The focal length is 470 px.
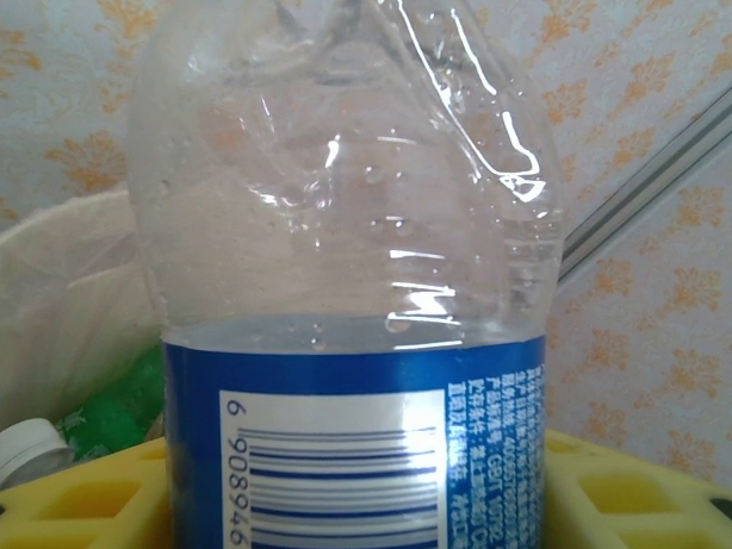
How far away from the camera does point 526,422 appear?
63 mm

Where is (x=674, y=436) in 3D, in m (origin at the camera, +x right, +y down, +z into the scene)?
(0.352, 0.185, 0.533)

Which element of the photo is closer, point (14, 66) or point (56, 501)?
point (56, 501)

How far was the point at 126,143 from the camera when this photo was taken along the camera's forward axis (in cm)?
32.1

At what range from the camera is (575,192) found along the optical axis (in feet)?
1.827

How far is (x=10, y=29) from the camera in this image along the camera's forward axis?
25.5 centimetres

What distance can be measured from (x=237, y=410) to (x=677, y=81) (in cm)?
56.5

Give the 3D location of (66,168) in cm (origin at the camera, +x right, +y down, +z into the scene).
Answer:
(-21.1, -7.5, 32.5)

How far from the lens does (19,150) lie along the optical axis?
0.305 meters

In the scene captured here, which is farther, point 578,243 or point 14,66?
point 578,243

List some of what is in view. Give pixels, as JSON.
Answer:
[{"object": "clear bottle", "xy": [343, 226]}]

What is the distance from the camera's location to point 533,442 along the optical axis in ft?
0.211

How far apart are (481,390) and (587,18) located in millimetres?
422

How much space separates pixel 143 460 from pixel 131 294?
22.5 cm

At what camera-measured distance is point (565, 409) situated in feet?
2.091

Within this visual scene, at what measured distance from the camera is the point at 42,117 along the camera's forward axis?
0.965ft

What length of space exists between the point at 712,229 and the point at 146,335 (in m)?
0.585

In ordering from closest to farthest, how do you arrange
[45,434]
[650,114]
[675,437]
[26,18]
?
[45,434] → [26,18] → [650,114] → [675,437]
